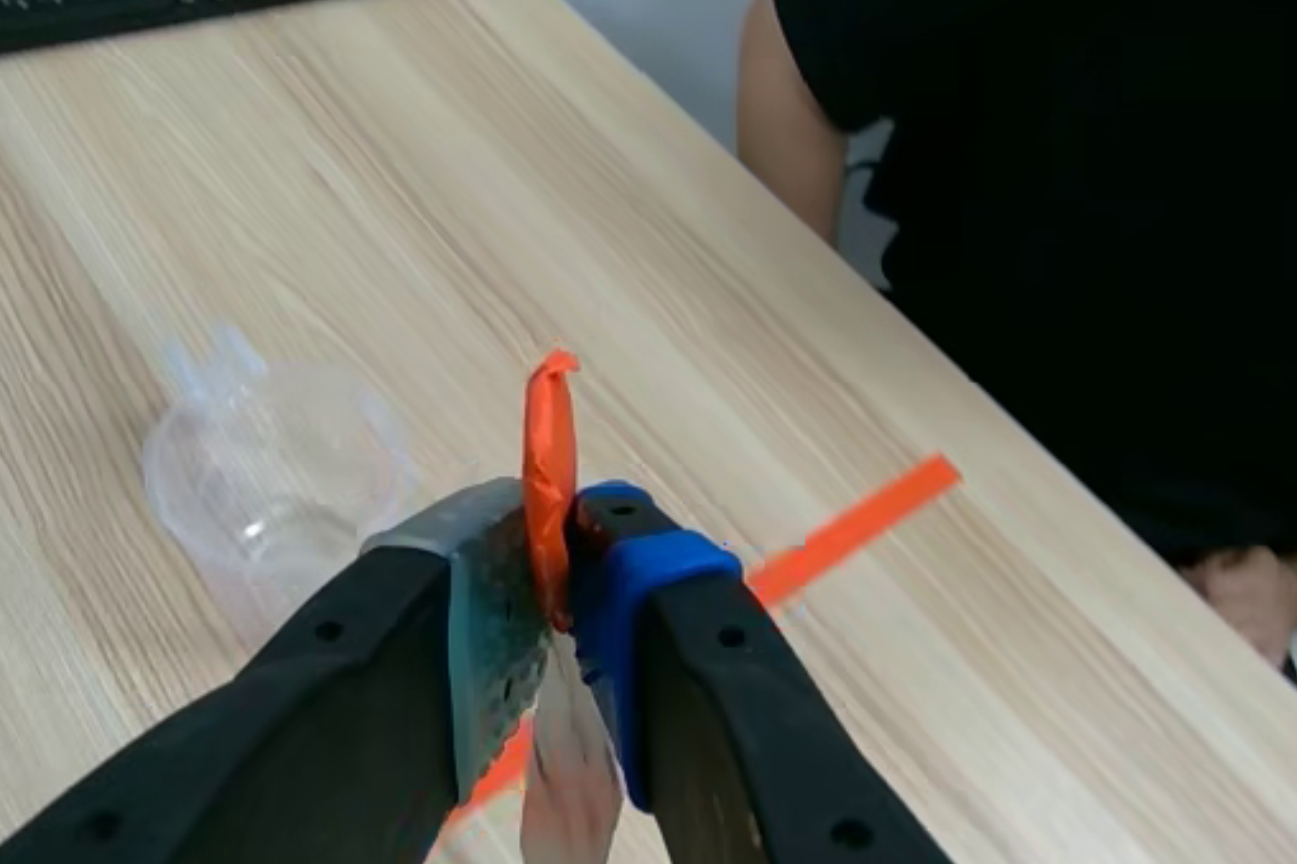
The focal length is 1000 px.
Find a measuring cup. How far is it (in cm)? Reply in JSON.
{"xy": [276, 467], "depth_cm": 45.6}
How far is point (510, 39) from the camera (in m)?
0.692
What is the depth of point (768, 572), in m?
0.494
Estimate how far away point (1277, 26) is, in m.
0.498
